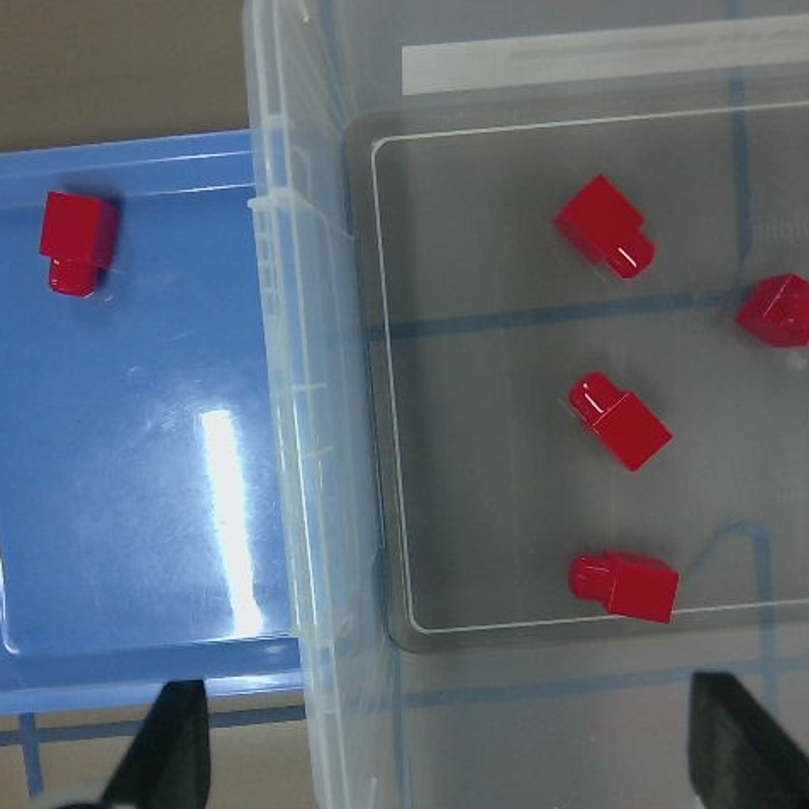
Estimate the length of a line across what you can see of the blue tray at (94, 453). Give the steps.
Actual span ≈ 33.5 cm
Edges: (63, 149), (116, 703)
Span in pixels = √((116 - 63)² + (703 - 149)²) = 557 px
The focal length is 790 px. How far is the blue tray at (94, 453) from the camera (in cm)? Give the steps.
Depth = focal length × actual span / span in pixels = 790 × 33.5 / 557 = 47.5 cm
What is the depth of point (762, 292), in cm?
46.5
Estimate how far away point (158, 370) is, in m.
0.491
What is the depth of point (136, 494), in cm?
49.7
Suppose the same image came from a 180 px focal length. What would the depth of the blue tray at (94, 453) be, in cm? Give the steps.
Depth = focal length × actual span / span in pixels = 180 × 33.5 / 557 = 10.8 cm
